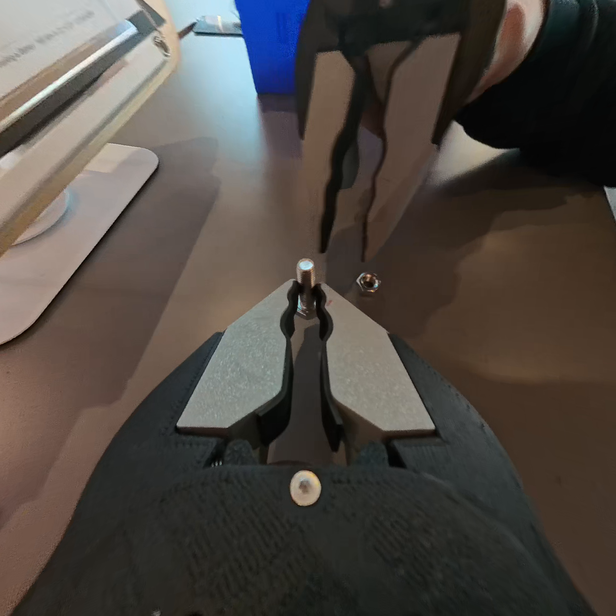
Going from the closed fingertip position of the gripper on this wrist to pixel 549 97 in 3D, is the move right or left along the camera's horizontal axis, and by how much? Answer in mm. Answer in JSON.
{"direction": "right", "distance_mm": 187}

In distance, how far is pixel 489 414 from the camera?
0.158 meters

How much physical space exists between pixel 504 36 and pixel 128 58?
0.730 feet

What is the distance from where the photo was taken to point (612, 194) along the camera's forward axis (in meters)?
0.273

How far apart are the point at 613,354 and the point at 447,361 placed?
116 millimetres

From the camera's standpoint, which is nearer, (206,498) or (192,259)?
(206,498)

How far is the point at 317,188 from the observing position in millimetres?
149

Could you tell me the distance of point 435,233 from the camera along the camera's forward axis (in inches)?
8.96

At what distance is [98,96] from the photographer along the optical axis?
5.68 inches

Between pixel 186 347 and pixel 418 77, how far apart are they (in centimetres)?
19.5

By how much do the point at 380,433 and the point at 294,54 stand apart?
1.310 ft

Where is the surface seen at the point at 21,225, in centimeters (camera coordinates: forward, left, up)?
(12.3, 13.6, 3.9)

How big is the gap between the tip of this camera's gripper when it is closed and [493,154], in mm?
287

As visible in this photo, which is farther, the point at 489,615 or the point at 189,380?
the point at 189,380

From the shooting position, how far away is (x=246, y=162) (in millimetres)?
271

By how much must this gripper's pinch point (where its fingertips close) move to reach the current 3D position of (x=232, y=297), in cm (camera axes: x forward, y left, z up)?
(4.2, 5.6, -0.7)

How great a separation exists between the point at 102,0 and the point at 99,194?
0.436ft

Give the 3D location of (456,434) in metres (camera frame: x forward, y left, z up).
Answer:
(0.063, -0.036, -0.031)

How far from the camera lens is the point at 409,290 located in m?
0.199

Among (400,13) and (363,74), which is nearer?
(400,13)

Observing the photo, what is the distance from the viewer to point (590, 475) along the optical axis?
5.64 inches

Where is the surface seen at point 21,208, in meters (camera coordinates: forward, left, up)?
(0.116, 0.128, 0.045)

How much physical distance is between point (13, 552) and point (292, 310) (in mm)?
179

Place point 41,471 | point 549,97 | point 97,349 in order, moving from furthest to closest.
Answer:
point 549,97
point 97,349
point 41,471

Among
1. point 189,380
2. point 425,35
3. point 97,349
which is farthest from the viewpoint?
point 97,349

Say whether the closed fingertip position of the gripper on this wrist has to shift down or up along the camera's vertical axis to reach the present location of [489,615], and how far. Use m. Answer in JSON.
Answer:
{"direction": "down", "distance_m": 0.058}

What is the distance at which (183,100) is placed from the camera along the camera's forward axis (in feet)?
1.074
